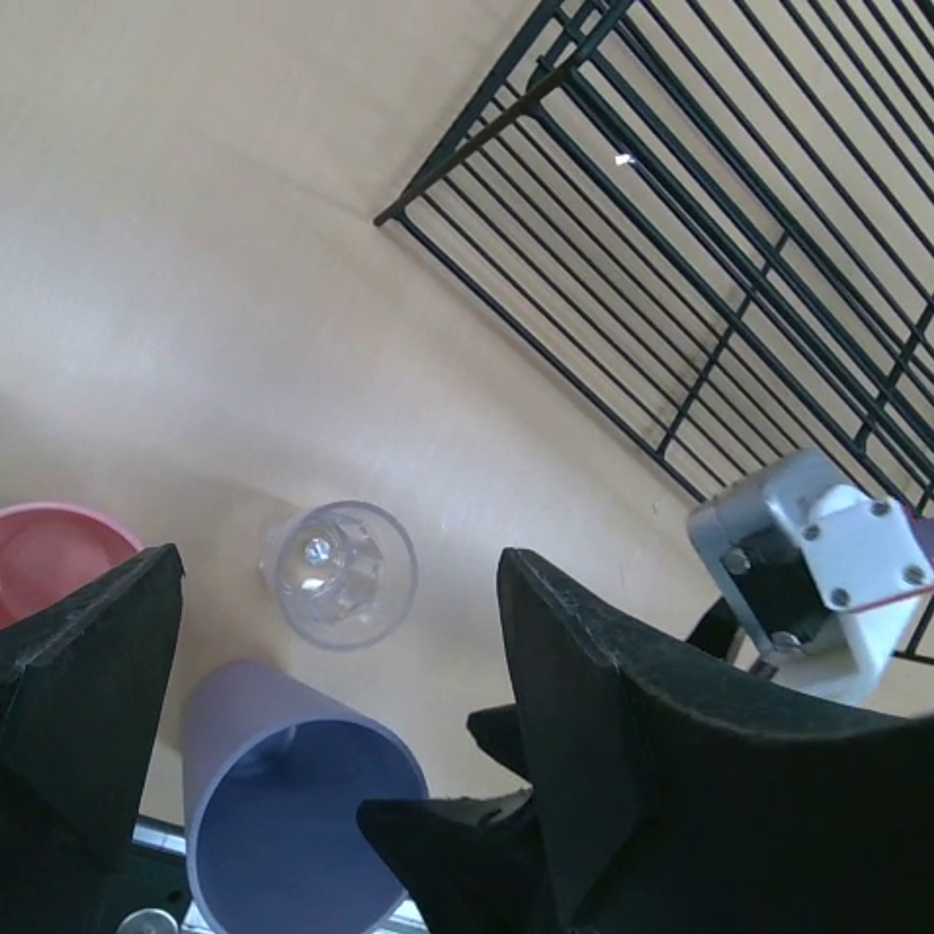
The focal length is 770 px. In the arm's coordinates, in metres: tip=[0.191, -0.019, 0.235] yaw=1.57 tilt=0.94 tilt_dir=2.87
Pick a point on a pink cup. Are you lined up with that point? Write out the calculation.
Pink cup: at (26, 555)
Going straight down, the gripper lands at: (191, 514)
Gap right in the image ≈ -0.074 m
Gap up in the image ≈ -0.017 m
Image right, in the arm's axes = (cos(yaw), sin(yaw)) = (cos(1.57), sin(1.57)) = (0.001, 1.000)
Image up, in the arm's axes = (-sin(yaw), cos(yaw)) = (-1.000, 0.001)
Move = gap right × image right + gap up × image up = -0.074 × (0.001, 1.000) + (-0.017) × (-1.000, 0.001) = (0.017, -0.074) m
Target = tip + move = (0.191, -0.019) + (0.017, -0.074) = (0.208, -0.093) m
Length of the move = √(0.017² + (-0.074)²) = 0.076 m
Lined up (within 0.02 m)? 0.076 ≥ 0.02, so no
